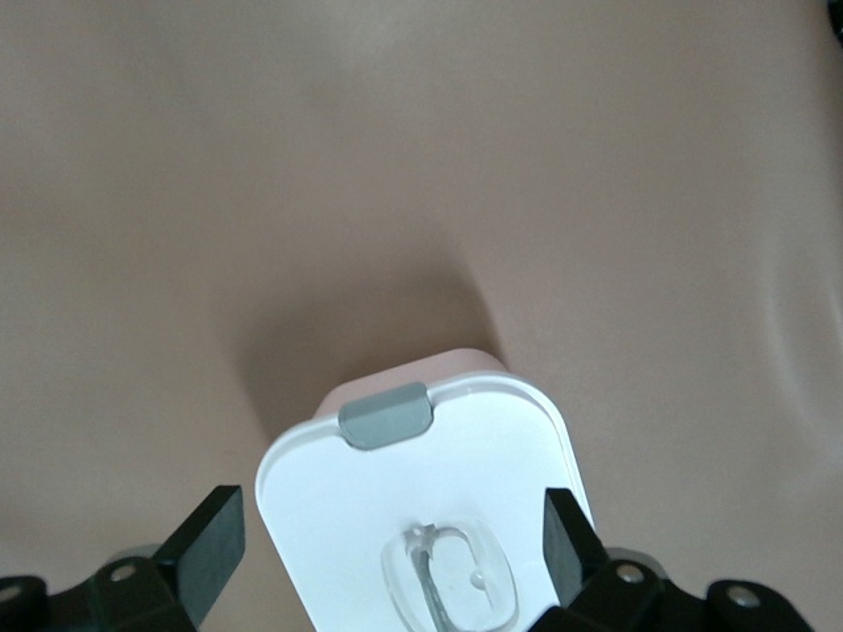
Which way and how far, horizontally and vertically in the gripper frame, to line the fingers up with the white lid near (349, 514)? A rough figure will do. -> left by 5 cm, down by 10 cm
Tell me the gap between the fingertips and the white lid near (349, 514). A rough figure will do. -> 23 cm
